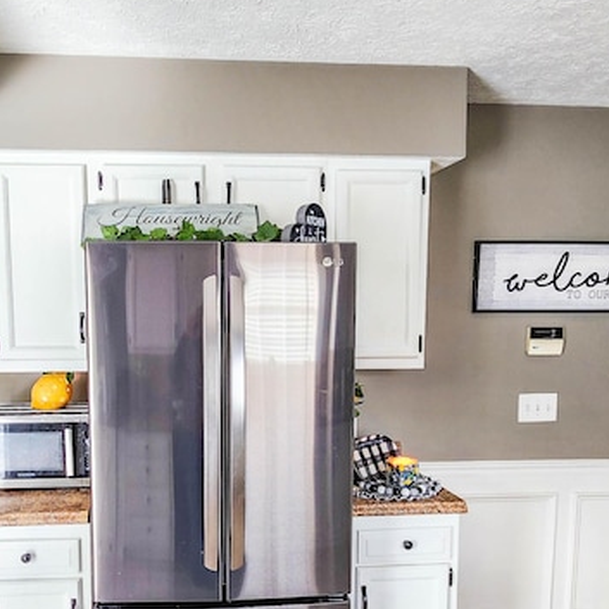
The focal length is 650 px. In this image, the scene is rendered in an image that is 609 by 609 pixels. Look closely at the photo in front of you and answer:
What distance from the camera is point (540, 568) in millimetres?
3021

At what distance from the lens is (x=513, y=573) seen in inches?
118

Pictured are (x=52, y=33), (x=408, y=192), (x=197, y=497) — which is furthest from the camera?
(x=408, y=192)

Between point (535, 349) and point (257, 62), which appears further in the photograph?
point (535, 349)

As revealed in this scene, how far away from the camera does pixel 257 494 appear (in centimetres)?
190

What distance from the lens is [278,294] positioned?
1.93 meters

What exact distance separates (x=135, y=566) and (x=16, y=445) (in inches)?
28.1

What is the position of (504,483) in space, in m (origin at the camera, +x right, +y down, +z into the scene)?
(0.89, 0.82, 2.99)

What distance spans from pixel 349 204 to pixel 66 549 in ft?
5.28

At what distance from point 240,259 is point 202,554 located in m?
0.88

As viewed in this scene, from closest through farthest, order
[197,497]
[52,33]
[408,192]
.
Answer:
1. [197,497]
2. [52,33]
3. [408,192]

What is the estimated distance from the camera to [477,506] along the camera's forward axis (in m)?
2.97

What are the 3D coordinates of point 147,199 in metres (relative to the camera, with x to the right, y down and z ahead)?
(-0.58, -0.38, 2.43)

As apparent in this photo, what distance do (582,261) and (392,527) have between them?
1.55 m

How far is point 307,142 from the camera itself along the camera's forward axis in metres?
2.52

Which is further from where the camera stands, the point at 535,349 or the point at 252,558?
the point at 535,349

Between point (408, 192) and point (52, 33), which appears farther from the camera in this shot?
point (408, 192)

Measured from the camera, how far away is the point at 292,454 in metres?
1.93

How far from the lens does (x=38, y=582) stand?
6.59 ft

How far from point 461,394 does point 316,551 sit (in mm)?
1276

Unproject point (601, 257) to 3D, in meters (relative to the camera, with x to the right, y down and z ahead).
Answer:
(1.29, -0.18, 3.11)

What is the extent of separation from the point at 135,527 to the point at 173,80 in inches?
62.1

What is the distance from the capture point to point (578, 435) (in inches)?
122
